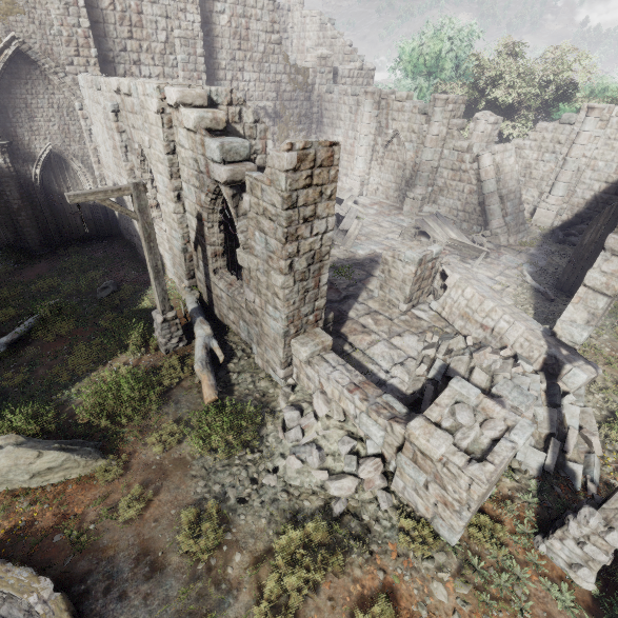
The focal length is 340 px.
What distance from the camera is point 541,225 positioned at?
19.3 meters

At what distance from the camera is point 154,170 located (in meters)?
10.3

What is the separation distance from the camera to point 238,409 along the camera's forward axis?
7.71m

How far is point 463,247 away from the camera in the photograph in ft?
50.7

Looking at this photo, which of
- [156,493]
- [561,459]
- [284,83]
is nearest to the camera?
[156,493]

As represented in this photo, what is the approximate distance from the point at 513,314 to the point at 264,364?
7.13 m

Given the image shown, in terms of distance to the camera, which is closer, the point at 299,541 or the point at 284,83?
the point at 299,541

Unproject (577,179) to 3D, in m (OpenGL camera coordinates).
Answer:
(14.18, 6.87, -17.81)

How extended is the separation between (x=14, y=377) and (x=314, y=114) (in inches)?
892

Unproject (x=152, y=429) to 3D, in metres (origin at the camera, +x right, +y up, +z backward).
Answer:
(-3.54, -2.70, -7.62)

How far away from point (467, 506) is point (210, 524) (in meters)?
4.20

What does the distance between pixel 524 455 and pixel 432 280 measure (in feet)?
20.8

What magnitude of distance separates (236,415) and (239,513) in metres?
2.23

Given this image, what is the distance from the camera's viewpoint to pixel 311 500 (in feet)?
20.6

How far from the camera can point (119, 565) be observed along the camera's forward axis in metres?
5.42

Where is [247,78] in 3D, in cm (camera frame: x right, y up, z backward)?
(-358, 1351, -1952)

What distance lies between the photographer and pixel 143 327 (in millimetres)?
10964

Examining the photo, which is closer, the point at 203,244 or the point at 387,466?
the point at 387,466

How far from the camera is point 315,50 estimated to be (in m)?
22.2

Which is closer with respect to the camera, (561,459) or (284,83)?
(561,459)

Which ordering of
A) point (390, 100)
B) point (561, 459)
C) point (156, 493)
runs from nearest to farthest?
point (156, 493), point (561, 459), point (390, 100)

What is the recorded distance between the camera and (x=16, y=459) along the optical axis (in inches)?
237

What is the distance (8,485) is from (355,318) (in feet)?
29.6
